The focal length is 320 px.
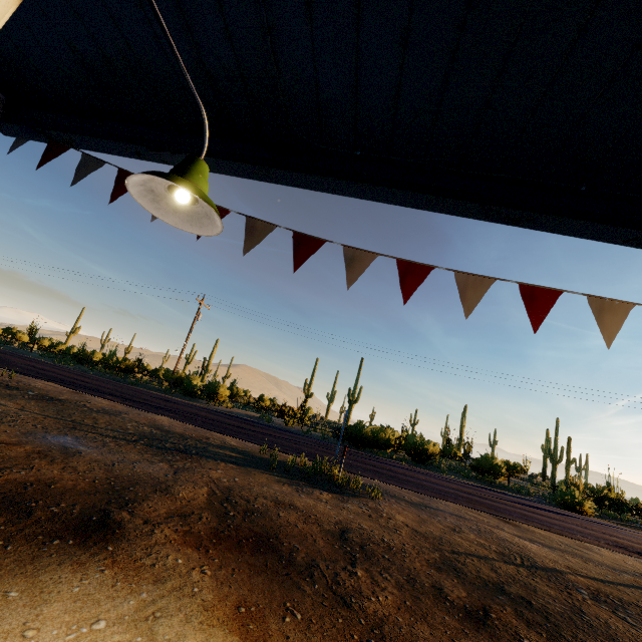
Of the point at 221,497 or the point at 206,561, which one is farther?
the point at 221,497

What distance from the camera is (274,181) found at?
3.42 meters

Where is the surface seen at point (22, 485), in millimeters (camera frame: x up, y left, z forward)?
(-1980, 3603, 3875)

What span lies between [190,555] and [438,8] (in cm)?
495

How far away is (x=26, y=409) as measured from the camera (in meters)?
7.31

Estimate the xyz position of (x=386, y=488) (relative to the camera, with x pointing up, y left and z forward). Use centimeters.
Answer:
(-478, -188, 918)

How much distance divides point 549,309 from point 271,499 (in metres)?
5.22

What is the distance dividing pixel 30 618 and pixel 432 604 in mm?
3840

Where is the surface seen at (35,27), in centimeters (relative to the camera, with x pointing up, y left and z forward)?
(257, 250, 281)

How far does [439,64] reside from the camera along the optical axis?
2221 millimetres

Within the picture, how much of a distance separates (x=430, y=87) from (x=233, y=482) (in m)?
6.51

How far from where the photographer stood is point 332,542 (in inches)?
182

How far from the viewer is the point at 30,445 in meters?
5.16

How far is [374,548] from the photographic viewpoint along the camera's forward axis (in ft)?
15.6

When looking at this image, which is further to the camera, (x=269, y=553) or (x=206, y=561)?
(x=269, y=553)

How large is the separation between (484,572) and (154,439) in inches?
278

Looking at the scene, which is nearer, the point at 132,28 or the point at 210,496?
the point at 132,28

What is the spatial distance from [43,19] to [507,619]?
302 inches

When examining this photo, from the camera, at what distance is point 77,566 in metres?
2.72

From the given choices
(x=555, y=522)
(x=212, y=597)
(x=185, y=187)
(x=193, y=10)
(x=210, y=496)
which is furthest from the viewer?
(x=555, y=522)

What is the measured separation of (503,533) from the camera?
24.1 feet

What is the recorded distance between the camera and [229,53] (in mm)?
2555

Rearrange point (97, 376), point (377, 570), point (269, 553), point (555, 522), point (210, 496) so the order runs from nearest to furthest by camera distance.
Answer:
point (269, 553)
point (377, 570)
point (210, 496)
point (555, 522)
point (97, 376)
